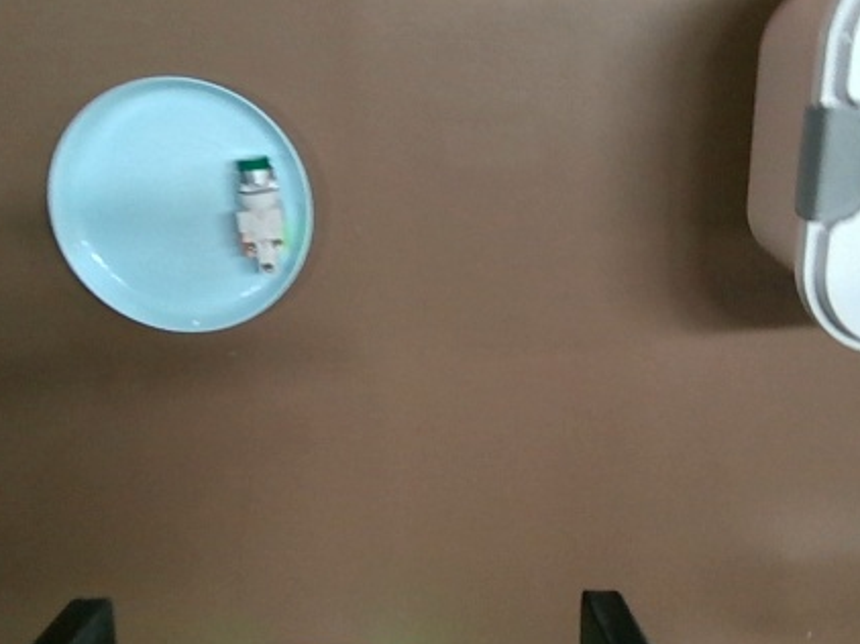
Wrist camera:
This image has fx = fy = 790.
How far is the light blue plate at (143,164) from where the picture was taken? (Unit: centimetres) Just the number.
56.2

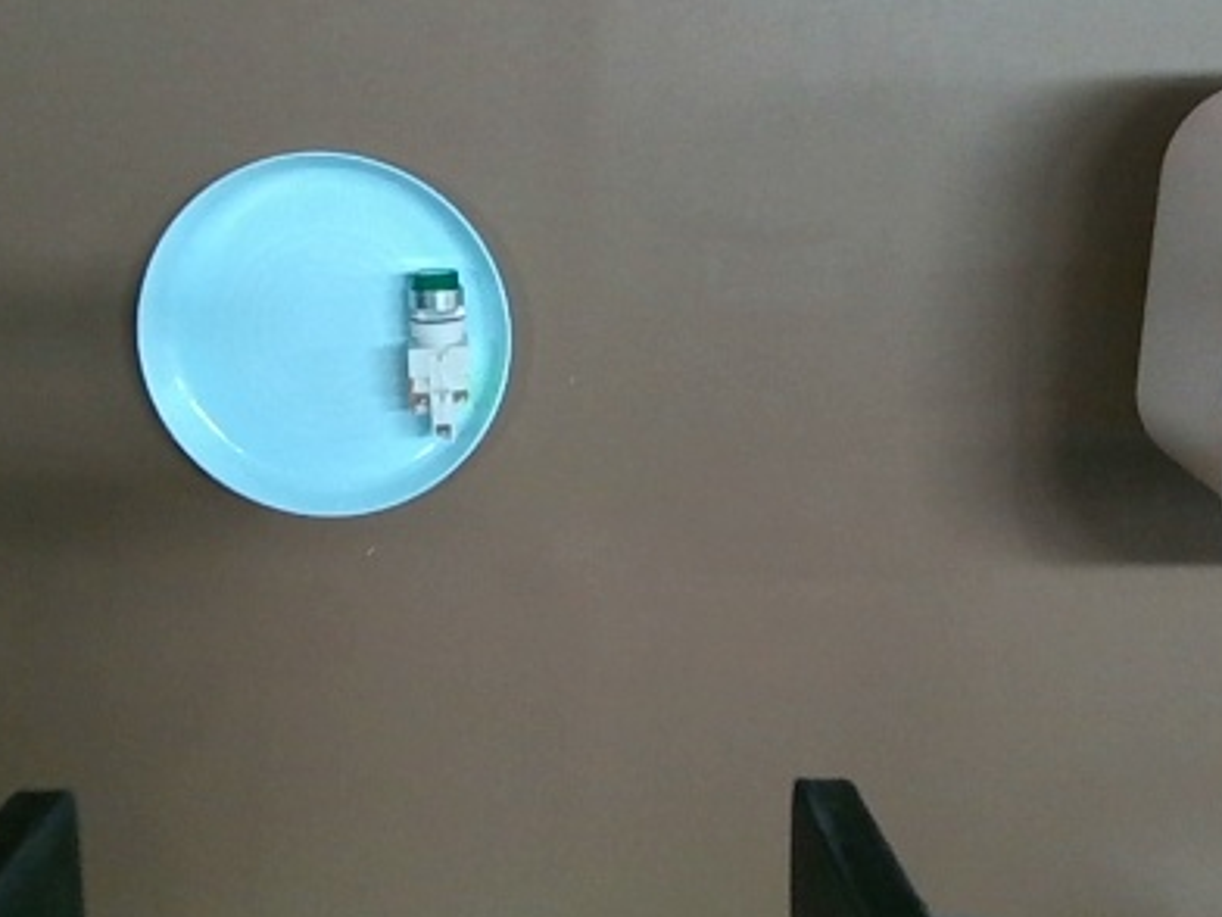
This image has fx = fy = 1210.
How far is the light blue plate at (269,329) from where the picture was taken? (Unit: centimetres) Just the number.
60.9

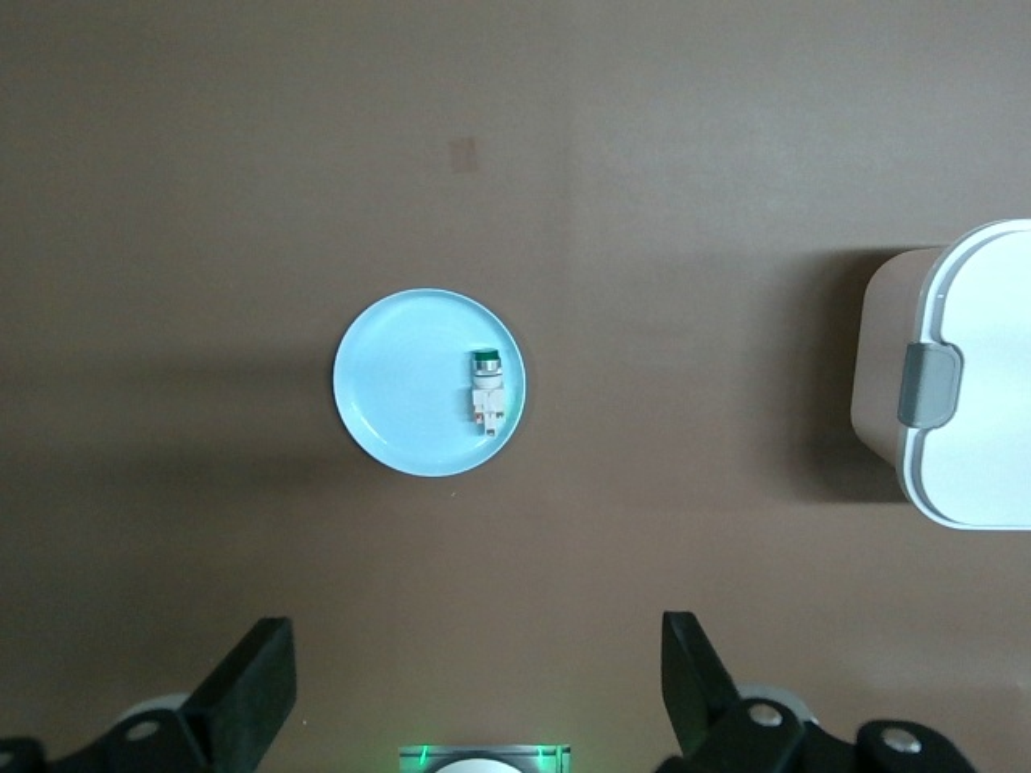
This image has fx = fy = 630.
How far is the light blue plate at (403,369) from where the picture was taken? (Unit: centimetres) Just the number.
60.8

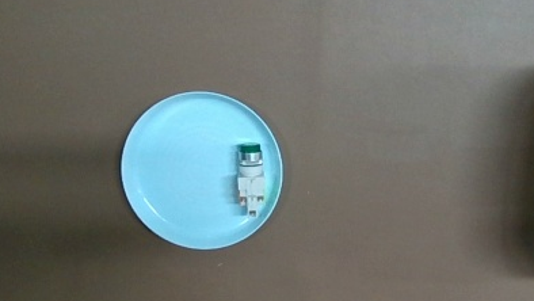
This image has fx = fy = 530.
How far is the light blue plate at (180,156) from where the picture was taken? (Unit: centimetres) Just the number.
61.0

